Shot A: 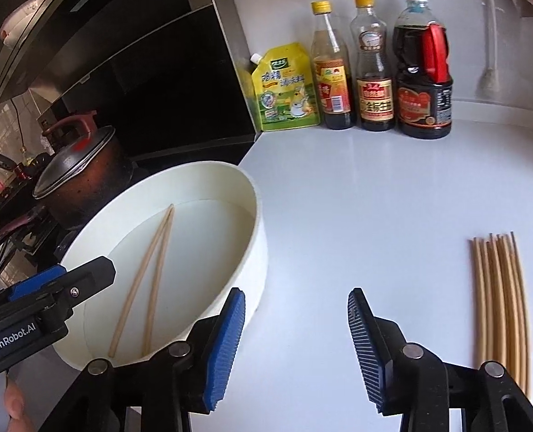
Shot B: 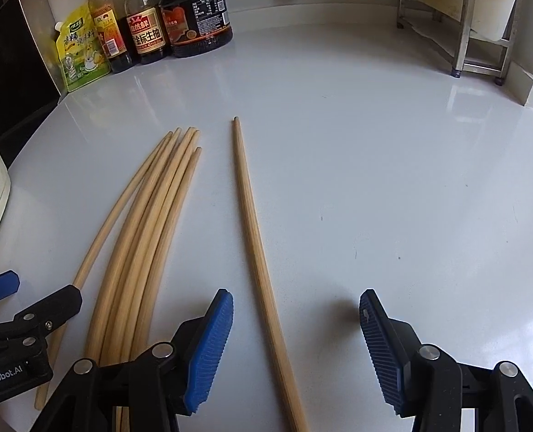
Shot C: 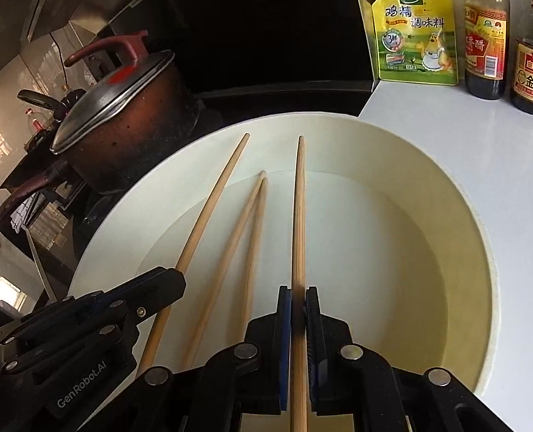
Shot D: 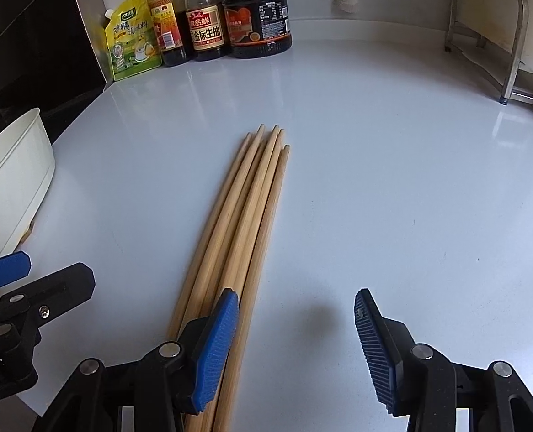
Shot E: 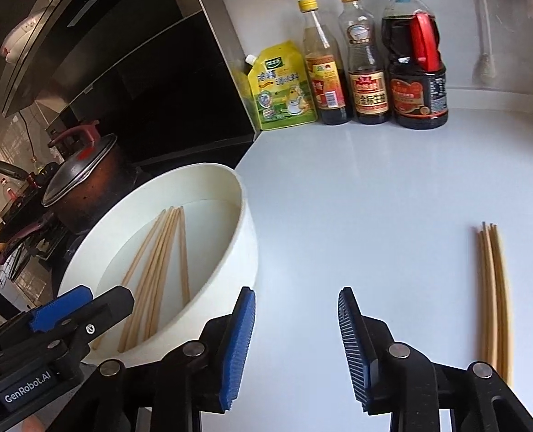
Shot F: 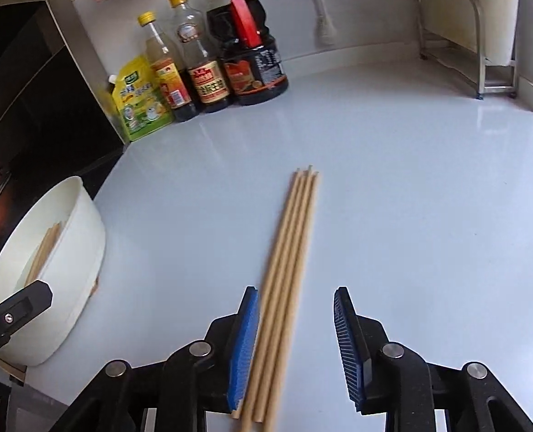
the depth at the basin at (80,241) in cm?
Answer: The camera is 26.0 cm from the basin at (80,241).
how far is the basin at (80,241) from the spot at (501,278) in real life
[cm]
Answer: roughly 39.2 cm
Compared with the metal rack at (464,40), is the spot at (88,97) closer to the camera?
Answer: no
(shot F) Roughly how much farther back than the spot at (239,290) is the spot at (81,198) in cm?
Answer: The spot at (81,198) is farther by 6.4 cm.
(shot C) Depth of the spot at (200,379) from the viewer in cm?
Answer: Roughly 6.4 cm.
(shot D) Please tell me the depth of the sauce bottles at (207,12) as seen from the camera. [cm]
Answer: About 35.9 cm from the camera.
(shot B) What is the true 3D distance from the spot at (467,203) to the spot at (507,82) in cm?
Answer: Somewhere around 24.7 cm.
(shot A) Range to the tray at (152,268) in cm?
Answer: Close to 32.2 cm.
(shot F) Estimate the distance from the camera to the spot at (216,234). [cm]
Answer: 27.3 cm, roughly.
